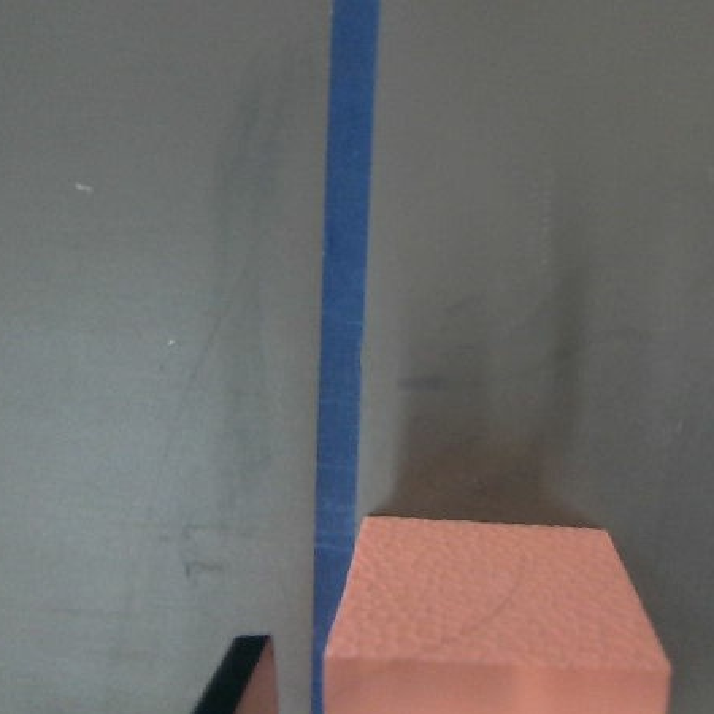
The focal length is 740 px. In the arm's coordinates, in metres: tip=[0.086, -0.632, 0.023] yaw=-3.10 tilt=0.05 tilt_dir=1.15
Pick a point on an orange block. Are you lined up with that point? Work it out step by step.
Orange block: pixel (487, 641)
Going straight down, the gripper lands at: (494, 648)
Gap right in the picture: about -0.002 m
Gap up in the picture: about 0.017 m
Picture right, in the arm's axes = (cos(yaw), sin(yaw)) = (cos(-3.10), sin(-3.10)) = (-0.999, -0.042)
Picture up, in the arm's axes = (-sin(yaw), cos(yaw)) = (0.042, -0.999)
Move = gap right * picture right + gap up * picture up = -0.002 * (-0.999, -0.042) + 0.017 * (0.042, -0.999) = (0.003, -0.017) m
Goal = tip + move = (0.086, -0.632) + (0.003, -0.017) = (0.089, -0.649) m
Length of the move = sqrt(0.003^2 + (-0.017)^2) = 0.017 m
Lined up (within 0.02 m)? 0.017 < 0.02, so yes
